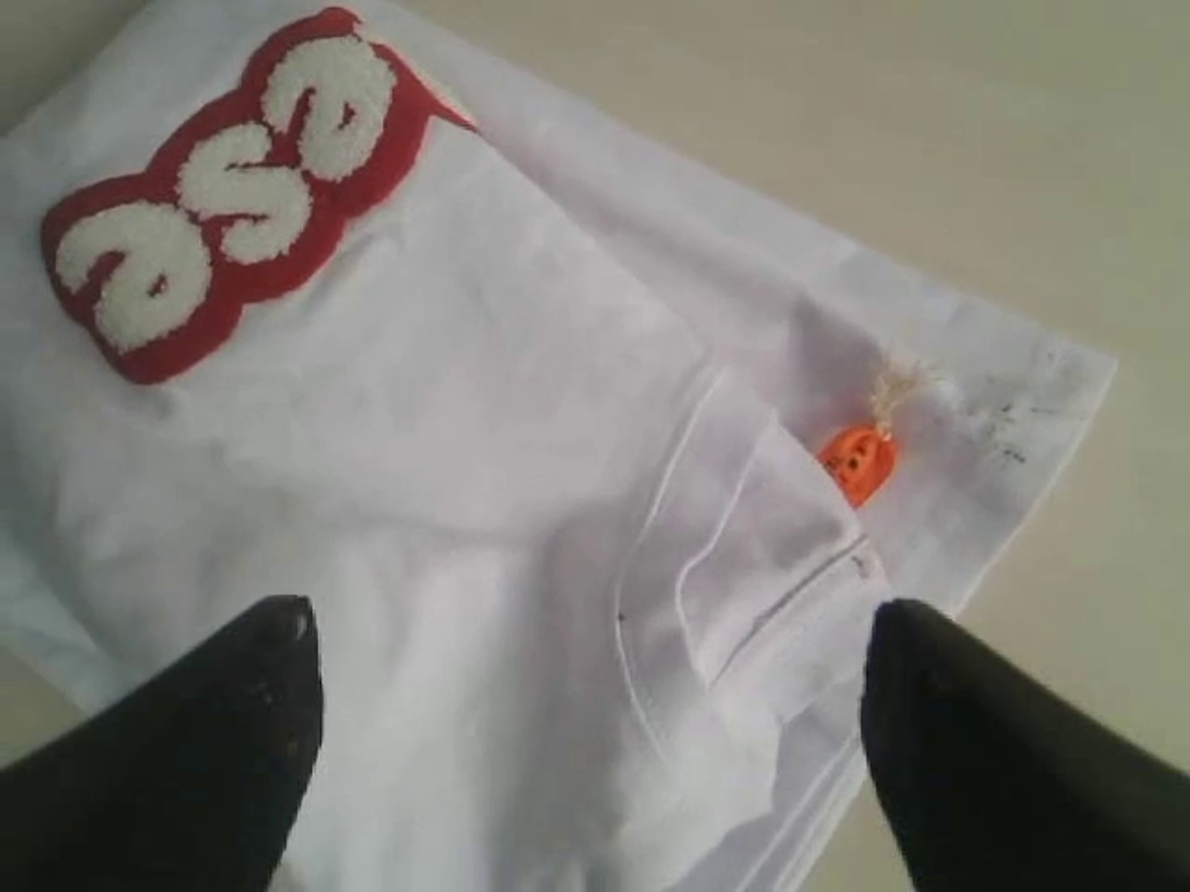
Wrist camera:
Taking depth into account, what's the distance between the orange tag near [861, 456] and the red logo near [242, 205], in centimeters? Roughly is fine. 19 cm
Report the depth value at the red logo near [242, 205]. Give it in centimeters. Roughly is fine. 27 cm
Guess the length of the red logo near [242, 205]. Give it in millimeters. 120 mm
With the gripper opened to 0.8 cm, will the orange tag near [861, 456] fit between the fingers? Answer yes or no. no
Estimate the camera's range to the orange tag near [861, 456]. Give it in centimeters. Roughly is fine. 25 cm
